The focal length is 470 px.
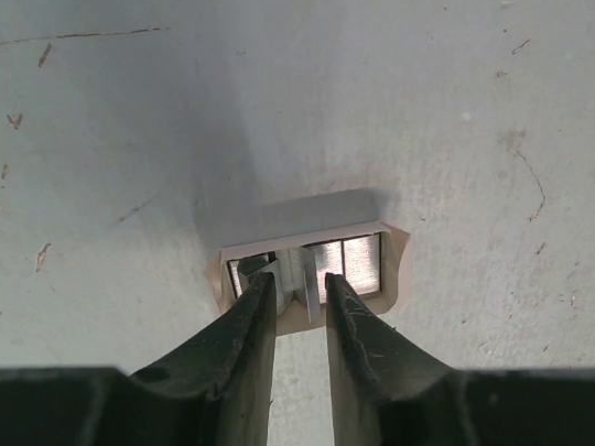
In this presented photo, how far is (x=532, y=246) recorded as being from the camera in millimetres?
180

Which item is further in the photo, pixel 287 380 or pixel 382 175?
pixel 287 380

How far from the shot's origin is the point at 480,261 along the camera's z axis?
17.9 cm

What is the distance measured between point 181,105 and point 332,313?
2.68 inches

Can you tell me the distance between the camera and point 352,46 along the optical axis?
0.128m

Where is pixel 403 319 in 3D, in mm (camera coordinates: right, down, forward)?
(43, 39, 188)

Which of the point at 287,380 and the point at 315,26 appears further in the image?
the point at 287,380

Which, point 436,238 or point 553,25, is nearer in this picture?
point 553,25

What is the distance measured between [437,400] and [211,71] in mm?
109

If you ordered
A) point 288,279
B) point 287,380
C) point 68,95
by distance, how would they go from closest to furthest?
point 68,95, point 288,279, point 287,380

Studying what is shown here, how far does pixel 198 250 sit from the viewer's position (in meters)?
0.154

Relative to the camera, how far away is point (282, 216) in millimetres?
153

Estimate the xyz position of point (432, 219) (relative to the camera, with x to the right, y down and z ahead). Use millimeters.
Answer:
(47, -1, 164)

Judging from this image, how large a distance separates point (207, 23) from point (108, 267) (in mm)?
81

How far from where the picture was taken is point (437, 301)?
186 mm

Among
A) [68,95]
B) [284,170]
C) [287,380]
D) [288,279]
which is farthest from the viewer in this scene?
[287,380]

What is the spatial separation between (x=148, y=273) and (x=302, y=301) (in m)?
0.054

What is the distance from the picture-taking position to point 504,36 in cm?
13.4

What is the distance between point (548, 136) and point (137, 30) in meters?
0.129

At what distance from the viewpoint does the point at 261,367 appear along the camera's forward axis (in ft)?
0.327

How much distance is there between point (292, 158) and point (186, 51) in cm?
4.2

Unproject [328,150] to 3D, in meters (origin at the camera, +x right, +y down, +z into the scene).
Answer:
(0.010, -0.022, 0.143)

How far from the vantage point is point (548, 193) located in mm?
167
